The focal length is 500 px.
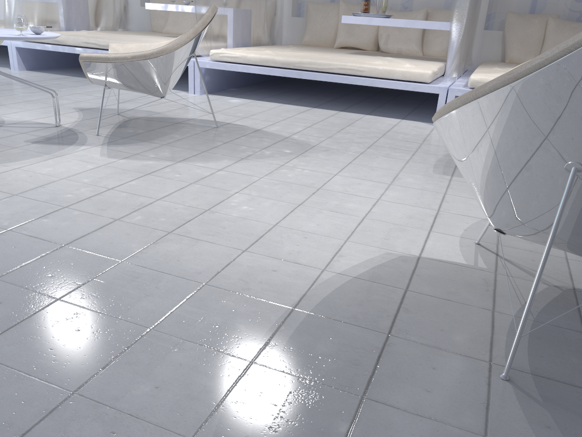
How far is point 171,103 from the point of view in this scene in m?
4.11

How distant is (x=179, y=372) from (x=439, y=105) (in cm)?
328

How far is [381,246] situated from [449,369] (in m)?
0.66

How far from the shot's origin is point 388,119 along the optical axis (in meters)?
4.05

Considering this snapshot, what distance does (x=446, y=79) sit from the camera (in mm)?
3721

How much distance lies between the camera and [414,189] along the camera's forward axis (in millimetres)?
2392

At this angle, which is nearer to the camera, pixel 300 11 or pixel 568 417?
pixel 568 417

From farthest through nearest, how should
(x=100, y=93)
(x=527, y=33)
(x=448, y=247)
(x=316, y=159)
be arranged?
(x=527, y=33), (x=100, y=93), (x=316, y=159), (x=448, y=247)

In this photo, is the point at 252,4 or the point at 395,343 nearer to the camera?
the point at 395,343

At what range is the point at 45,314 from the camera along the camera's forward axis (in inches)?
49.6

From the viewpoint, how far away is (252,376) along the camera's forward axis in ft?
3.58

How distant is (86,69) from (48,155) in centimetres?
57

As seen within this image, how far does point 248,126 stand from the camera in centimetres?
346

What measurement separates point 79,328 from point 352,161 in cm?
188

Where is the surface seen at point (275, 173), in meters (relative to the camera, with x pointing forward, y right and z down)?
(2.48, -0.08, -0.22)

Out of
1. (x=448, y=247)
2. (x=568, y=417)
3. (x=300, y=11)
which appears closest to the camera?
(x=568, y=417)

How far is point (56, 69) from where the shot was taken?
18.6 feet

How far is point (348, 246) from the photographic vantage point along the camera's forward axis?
5.73ft

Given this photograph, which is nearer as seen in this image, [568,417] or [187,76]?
[568,417]

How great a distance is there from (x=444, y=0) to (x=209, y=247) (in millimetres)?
5024

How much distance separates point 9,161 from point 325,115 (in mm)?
2369

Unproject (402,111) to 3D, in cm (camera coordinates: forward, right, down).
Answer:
(442, 97, -93)

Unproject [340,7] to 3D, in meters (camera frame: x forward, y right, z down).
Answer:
(5.66, 0.55, -2.37)
